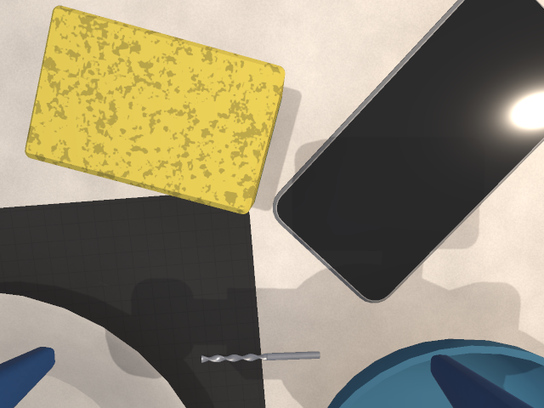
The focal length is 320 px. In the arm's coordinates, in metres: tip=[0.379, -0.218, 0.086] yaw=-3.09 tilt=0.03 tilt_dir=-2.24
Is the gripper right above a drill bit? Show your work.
Drill bit: at (265, 356)
Where the gripper would land: (254, 280)
Offset right in the image ≈ 0.006 m
Offset up in the image ≈ -0.039 m
Image right, in the arm's axes = (cos(yaw), sin(yaw)) = (cos(-3.09), sin(-3.09)) = (-0.999, -0.052)
Image up, in the arm's axes = (-sin(yaw), cos(yaw)) = (0.052, -0.999)
Move = offset right · image right + offset up · image up = 0.006 · (-0.999, -0.052) + (-0.039) · (0.052, -0.999) = (-0.008, 0.039) m
New position = tip + move = (0.379, -0.218) + (-0.008, 0.039) = (0.371, -0.179) m
Distance to move = √((-0.008)² + 0.039²) = 0.040 m
Lined up (within 0.02 m)? 0.040 ≥ 0.02, so no
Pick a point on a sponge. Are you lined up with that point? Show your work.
Sponge: at (154, 110)
Where the gripper would land: (254, 280)
Offset right in the image ≈ -0.035 m
Offset up in the image ≈ 0.076 m
Image right, in the arm's axes = (cos(yaw), sin(yaw)) = (cos(-3.09), sin(-3.09)) = (-0.999, -0.052)
Image up, in the arm's axes = (-sin(yaw), cos(yaw)) = (0.052, -0.999)
Move = offset right · image right + offset up · image up = -0.035 · (-0.999, -0.052) + 0.076 · (0.052, -0.999) = (0.039, -0.074) m
New position = tip + move = (0.379, -0.218) + (0.039, -0.074) = (0.418, -0.292) m
Distance to move = √(0.039² + (-0.074)²) = 0.084 m
Lined up (within 0.02 m)? 0.084 ≥ 0.02, so no
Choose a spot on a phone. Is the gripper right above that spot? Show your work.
Phone: at (423, 147)
Where the gripper would land: (254, 280)
Offset right in the image ≈ 0.079 m
Offset up in the image ≈ 0.066 m
Image right, in the arm's axes = (cos(yaw), sin(yaw)) = (cos(-3.09), sin(-3.09)) = (-0.999, -0.052)
Image up, in the arm's axes = (-sin(yaw), cos(yaw)) = (0.052, -0.999)
Move = offset right · image right + offset up · image up = 0.079 · (-0.999, -0.052) + 0.066 · (0.052, -0.999) = (-0.075, -0.070) m
New position = tip + move = (0.379, -0.218) + (-0.075, -0.070) = (0.304, -0.288) m
Distance to move = √((-0.075)² + (-0.070)²) = 0.103 m
Lined up (within 0.02 m)? 0.103 ≥ 0.02, so no
